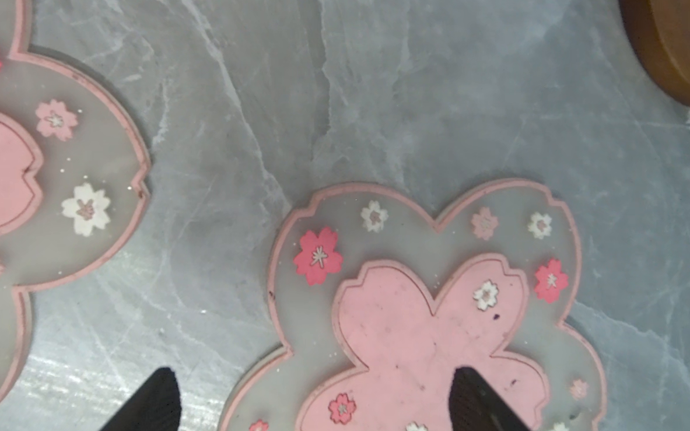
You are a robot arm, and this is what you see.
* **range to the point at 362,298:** 14.6 cm
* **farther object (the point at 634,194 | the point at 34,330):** The point at 634,194
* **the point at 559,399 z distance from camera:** 17.8 cm
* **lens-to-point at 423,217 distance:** 14.5 cm
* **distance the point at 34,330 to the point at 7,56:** 7.9 cm
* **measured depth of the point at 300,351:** 14.5 cm
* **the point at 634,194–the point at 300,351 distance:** 14.3 cm
